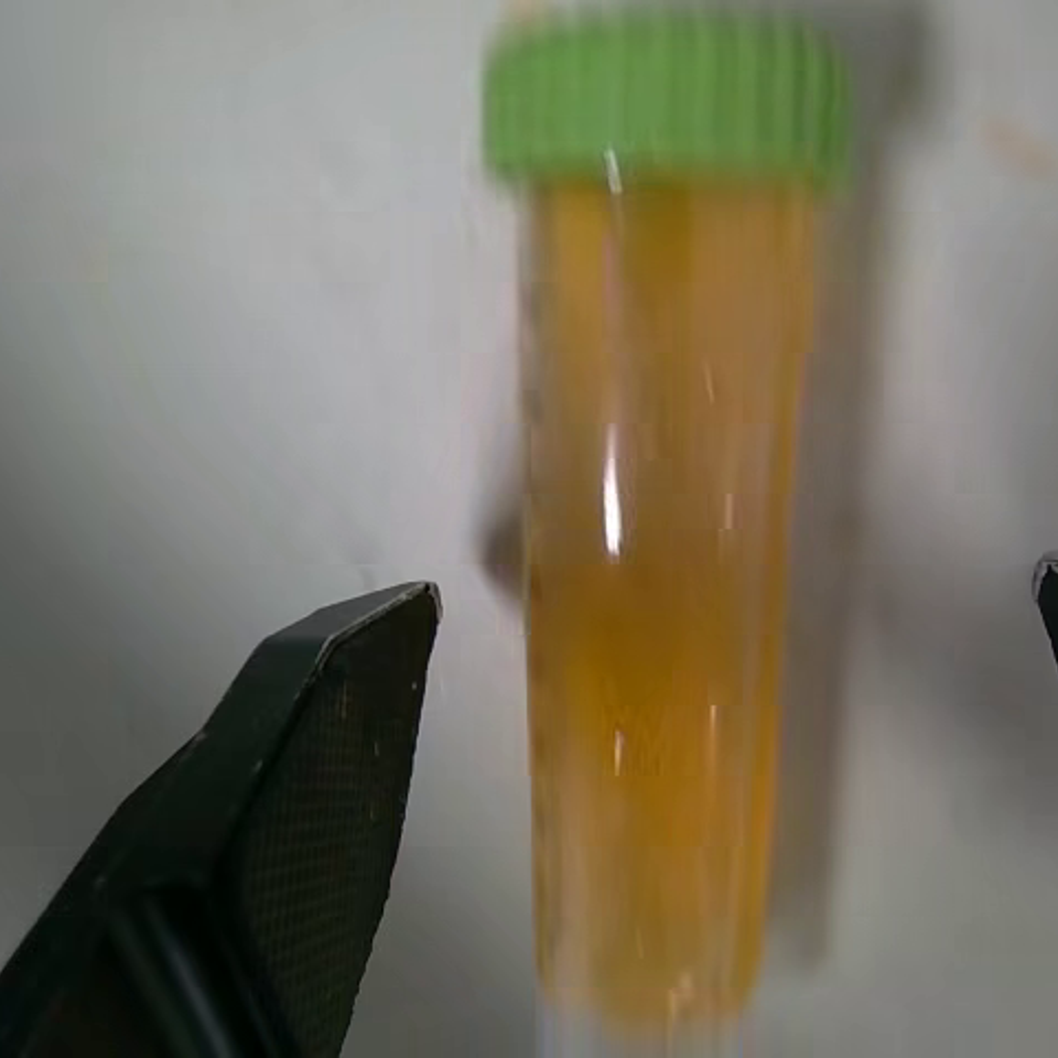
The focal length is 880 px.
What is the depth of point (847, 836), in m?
0.117
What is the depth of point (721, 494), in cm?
8.7
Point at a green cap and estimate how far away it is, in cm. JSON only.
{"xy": [664, 93], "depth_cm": 7.1}
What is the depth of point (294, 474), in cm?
11.4
